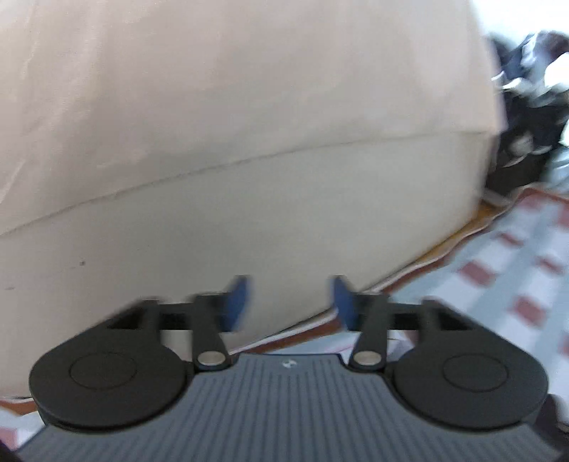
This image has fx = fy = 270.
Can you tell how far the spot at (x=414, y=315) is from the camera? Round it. Around 8 centimeters
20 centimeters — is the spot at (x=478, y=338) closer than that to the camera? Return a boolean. True
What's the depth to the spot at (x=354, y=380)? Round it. Around 6 centimeters
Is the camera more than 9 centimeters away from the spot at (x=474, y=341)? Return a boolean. False
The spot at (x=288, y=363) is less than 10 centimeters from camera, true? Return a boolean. True
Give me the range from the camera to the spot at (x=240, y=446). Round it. Around 4 centimeters
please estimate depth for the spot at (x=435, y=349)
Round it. Around 6 centimeters
